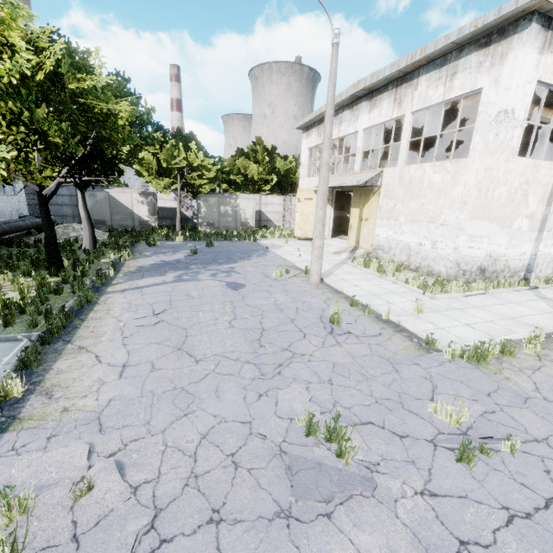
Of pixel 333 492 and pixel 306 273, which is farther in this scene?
pixel 306 273

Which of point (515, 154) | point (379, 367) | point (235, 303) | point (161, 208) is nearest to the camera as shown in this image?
point (379, 367)

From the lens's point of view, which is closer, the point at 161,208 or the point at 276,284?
the point at 276,284

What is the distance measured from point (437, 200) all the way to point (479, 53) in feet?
18.8

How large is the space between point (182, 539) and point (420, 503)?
267cm

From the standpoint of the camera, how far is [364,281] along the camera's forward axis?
12.4 metres

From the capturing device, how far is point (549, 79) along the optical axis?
10.3m

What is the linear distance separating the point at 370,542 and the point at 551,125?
52.2 feet

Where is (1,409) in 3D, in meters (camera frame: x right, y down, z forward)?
(-4.28, 2.06, 4.30)

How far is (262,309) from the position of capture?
865cm

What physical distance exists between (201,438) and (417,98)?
17.1 m

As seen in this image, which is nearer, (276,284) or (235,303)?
(235,303)

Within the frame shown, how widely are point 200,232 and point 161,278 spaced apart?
470 inches

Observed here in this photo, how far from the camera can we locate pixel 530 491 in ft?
11.3

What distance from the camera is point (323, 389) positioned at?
5117 millimetres

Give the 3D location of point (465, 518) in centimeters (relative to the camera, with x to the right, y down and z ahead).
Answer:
(211, 271, 310)

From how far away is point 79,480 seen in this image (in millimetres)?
3299

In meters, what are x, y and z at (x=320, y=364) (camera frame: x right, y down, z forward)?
(0.93, 1.87, 5.90)

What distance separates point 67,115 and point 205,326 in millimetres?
8883

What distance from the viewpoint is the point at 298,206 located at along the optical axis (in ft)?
74.4

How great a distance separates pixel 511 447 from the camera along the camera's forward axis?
3930 millimetres

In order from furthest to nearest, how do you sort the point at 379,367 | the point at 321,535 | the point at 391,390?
the point at 379,367, the point at 391,390, the point at 321,535

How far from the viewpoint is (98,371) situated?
5.30 metres
